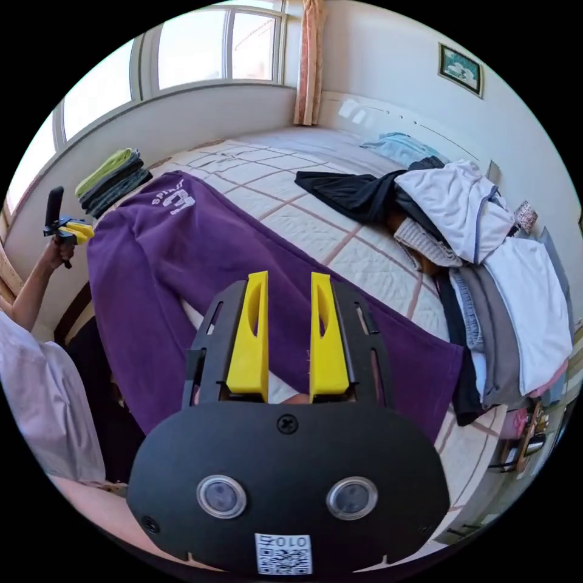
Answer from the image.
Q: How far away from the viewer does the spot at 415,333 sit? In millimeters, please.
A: 211 mm.
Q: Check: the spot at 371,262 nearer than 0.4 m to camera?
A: Yes
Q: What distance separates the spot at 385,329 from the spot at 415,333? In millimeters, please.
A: They're about 51 mm apart.
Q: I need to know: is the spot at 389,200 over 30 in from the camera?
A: No
